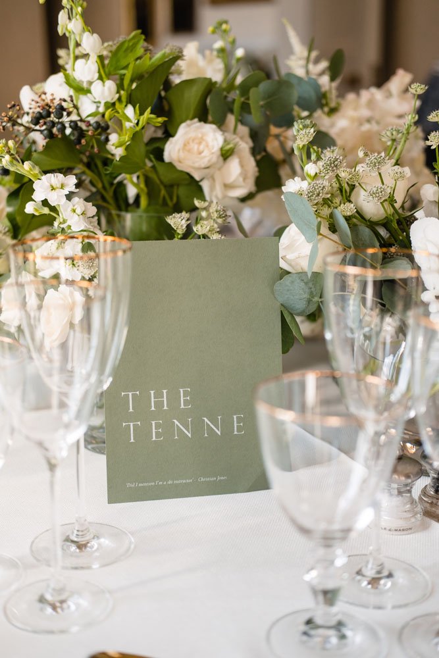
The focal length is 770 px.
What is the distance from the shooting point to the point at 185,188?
1.13 m

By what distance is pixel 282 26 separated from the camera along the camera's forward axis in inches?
193

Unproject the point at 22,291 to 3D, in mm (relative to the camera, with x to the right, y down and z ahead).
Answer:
(-175, -34, 683)

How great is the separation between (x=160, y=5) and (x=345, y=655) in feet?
16.3

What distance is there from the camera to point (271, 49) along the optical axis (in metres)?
5.03

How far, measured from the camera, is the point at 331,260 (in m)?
0.70

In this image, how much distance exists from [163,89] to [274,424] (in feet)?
2.29

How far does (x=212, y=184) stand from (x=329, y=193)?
23 cm

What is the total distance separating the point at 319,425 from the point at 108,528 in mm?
353

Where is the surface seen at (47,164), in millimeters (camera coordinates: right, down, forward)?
(-227, -217, 1012)

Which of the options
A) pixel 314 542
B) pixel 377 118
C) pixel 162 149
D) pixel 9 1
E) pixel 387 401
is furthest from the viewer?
pixel 9 1

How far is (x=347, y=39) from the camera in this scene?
4.91 metres

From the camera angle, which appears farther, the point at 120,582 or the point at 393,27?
the point at 393,27

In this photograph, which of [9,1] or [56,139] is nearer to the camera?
[56,139]

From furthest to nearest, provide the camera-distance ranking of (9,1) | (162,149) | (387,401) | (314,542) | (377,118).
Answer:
1. (9,1)
2. (377,118)
3. (162,149)
4. (387,401)
5. (314,542)

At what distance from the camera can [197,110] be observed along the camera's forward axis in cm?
110

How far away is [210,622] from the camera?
2.13 ft

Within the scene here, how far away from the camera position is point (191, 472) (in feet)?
2.93

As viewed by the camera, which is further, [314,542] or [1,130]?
[1,130]

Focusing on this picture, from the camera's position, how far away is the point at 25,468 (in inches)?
37.8

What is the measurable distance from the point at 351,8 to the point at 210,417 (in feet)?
15.0

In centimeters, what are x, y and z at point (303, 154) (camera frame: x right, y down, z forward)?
(10, -21, 92)

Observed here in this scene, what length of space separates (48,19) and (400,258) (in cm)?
395
